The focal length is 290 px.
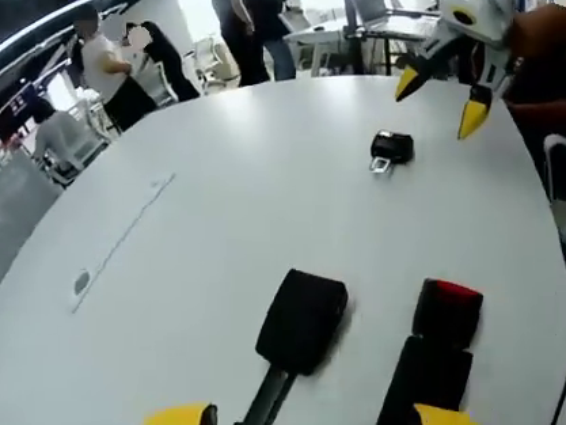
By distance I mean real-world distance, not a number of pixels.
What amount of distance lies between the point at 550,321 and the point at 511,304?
0.046 m

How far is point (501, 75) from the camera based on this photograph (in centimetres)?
22.4

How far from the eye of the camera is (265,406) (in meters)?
0.177

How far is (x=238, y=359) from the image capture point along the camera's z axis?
0.718ft

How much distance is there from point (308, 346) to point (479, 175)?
31.1 centimetres

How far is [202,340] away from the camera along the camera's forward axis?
0.241m

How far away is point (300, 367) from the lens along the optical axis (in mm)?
188

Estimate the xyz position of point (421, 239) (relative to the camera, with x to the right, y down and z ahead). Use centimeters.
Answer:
(13.8, 2.3, 26.3)

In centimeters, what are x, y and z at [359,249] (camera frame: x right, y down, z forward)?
(7.5, 3.5, 27.4)

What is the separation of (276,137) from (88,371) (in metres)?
0.464

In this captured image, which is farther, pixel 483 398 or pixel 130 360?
pixel 130 360

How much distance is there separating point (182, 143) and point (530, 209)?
0.676 m

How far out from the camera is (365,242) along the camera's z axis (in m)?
0.279

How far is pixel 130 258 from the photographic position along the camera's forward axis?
1.204 feet

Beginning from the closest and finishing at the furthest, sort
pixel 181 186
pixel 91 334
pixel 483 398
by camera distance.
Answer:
pixel 483 398
pixel 91 334
pixel 181 186

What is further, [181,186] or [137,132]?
[137,132]

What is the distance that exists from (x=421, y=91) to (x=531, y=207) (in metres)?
0.419

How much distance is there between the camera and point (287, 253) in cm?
29.5

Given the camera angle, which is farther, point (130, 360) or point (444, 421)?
point (130, 360)

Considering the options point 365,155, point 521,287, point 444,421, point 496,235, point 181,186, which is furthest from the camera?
point 181,186

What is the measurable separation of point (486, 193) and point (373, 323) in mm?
225

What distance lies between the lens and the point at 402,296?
0.731 feet

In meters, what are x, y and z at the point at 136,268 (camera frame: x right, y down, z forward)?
(-0.200, 0.066, 0.348)
